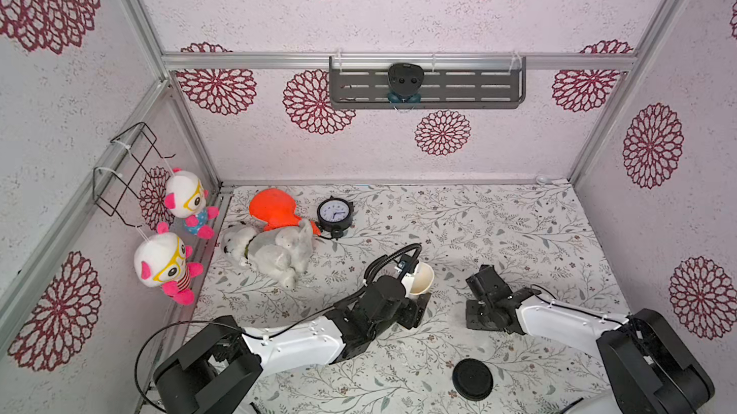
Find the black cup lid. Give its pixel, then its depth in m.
(472, 378), 0.838 m
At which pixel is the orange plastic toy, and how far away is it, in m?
(276, 207), 1.081 m
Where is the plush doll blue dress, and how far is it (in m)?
(186, 196), 0.940 m
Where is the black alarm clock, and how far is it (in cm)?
(335, 214), 111.9 cm
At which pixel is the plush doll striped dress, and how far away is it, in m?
(161, 260), 0.816 m
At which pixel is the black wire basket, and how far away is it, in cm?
(120, 185), 77.0 cm
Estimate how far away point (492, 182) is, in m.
1.26
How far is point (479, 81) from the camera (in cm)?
95.6
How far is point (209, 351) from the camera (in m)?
0.46
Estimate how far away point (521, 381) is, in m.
0.84
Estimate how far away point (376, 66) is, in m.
0.94
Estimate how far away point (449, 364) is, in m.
0.87
